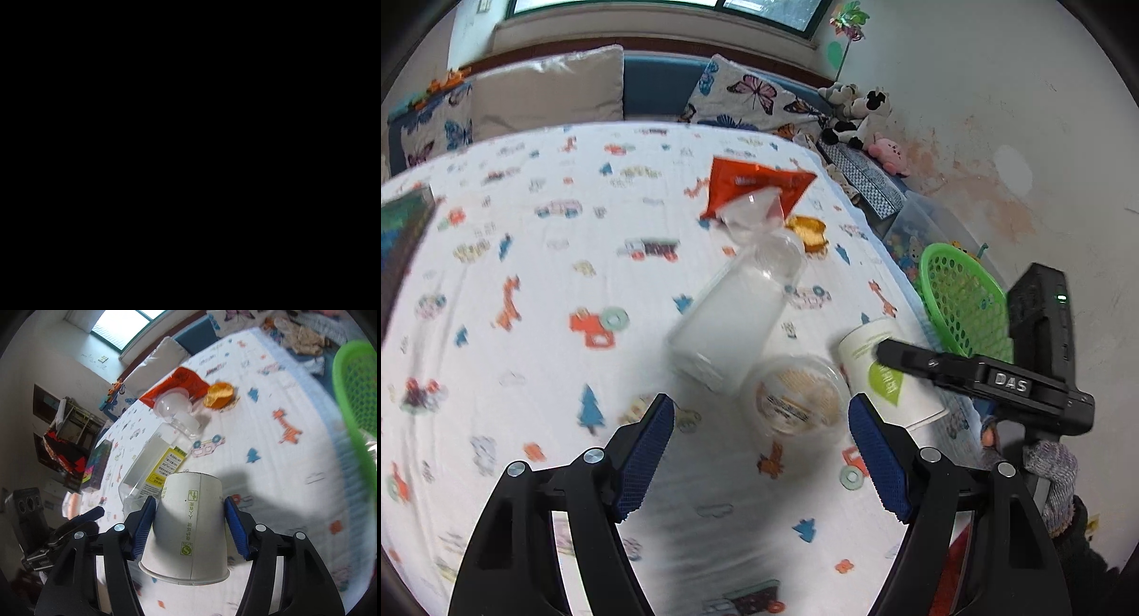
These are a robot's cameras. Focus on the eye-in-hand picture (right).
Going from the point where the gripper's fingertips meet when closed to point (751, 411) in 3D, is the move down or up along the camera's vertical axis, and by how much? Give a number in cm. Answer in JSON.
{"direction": "down", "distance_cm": 2.6}

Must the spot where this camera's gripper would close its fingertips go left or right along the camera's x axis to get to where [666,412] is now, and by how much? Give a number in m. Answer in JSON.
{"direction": "left", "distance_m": 0.035}

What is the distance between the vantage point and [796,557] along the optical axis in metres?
0.145

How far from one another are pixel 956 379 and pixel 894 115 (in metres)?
1.445

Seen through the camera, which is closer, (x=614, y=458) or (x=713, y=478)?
(x=614, y=458)

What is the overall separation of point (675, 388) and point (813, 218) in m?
0.237

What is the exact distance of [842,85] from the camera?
3.366 ft

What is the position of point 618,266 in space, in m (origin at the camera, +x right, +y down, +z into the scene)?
(-0.118, -0.048, 0.222)

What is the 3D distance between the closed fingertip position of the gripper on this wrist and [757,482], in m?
0.079

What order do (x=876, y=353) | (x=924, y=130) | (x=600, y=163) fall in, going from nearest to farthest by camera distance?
(x=876, y=353), (x=600, y=163), (x=924, y=130)

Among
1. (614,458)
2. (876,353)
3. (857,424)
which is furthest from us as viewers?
(876,353)

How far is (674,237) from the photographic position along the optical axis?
261 mm

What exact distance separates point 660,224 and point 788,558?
11.85 inches

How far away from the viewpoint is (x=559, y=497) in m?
0.056

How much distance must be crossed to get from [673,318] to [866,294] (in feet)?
0.696

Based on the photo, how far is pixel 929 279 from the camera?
470 mm

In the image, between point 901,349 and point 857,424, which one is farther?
point 901,349

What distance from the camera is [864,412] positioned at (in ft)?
0.333

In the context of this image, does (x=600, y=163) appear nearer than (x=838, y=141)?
Yes

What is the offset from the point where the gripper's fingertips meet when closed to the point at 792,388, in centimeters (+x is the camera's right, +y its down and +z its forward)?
(2.0, 0.4, 3.4)

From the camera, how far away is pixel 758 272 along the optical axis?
0.869ft

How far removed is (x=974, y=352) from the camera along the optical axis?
466 millimetres

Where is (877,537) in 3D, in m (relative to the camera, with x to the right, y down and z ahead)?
(0.091, 0.165, 0.166)

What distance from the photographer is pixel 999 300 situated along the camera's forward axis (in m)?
0.414

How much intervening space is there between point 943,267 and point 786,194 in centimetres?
35.3

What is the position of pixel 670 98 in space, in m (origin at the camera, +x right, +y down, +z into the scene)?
(-0.338, -0.863, 0.844)

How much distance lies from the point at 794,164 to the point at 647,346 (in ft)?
1.354
